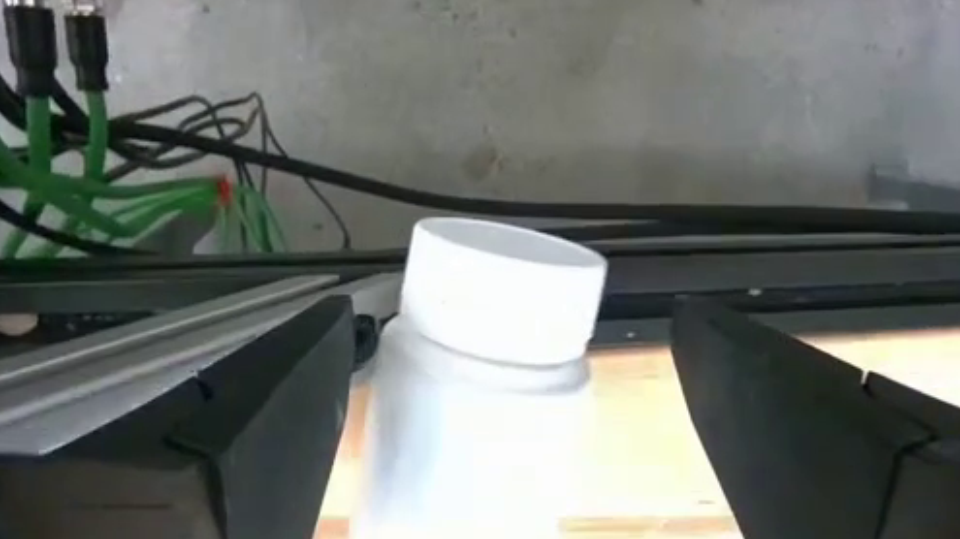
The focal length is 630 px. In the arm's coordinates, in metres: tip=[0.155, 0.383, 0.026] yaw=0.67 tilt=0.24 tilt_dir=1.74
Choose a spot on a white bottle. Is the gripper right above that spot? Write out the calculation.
White bottle: at (480, 371)
Going straight down, the gripper lands at: (529, 327)
Offset right in the picture ≈ -0.009 m
Offset up in the picture ≈ -0.008 m
Picture right, in the arm's axes = (cos(yaw), sin(yaw)) = (cos(0.67), sin(0.67)) = (0.784, 0.621)
Picture up, in the arm's axes = (-sin(yaw), cos(yaw)) = (-0.621, 0.784)
Move = offset right · picture right + offset up · picture up = -0.009 · (0.784, 0.621) + (-0.008) · (-0.621, 0.784) = (-0.002, -0.012) m
New position = tip + move = (0.155, 0.383) + (-0.002, -0.012) = (0.153, 0.371) m
Length of the move = √((-0.002)² + (-0.012)²) = 0.012 m
Lined up (within 0.02 m)? 0.012 < 0.02, so yes
